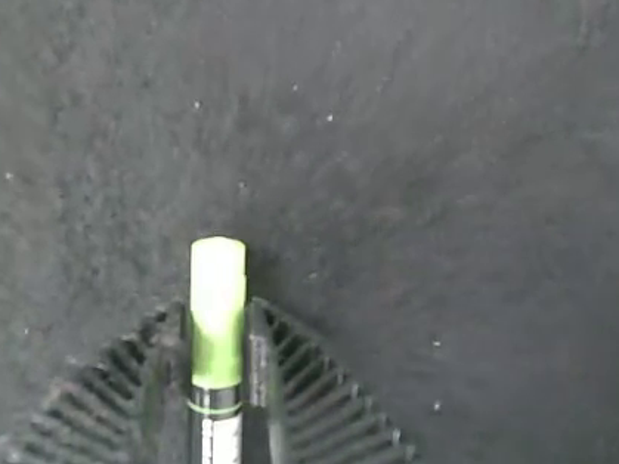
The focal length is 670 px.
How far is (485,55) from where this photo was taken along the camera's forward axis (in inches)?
4.77

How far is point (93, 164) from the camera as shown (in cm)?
12.1

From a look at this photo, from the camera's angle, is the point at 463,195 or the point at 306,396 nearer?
the point at 306,396

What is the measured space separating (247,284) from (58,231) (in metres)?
0.037

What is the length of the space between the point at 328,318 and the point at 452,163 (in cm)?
3.8

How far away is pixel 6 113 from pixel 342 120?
2.40 inches

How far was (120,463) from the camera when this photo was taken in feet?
0.289

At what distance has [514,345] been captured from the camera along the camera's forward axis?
0.447ft

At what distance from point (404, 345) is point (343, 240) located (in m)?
0.025

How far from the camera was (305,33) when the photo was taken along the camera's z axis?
0.387 ft

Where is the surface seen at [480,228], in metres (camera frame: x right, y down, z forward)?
(0.032, -0.001, 0.129)

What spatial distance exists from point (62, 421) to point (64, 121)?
55mm

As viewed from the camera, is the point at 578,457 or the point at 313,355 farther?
the point at 578,457

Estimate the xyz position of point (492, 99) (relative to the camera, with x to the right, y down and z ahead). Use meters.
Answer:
(0.033, -0.024, 0.123)

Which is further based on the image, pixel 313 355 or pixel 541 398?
pixel 541 398

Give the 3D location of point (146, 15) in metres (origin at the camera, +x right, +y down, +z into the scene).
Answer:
(-0.028, -0.038, 0.115)

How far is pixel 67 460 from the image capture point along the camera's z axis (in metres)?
0.087

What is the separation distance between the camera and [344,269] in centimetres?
13.0

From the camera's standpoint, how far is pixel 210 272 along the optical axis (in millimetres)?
118

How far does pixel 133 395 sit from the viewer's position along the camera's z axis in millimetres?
99
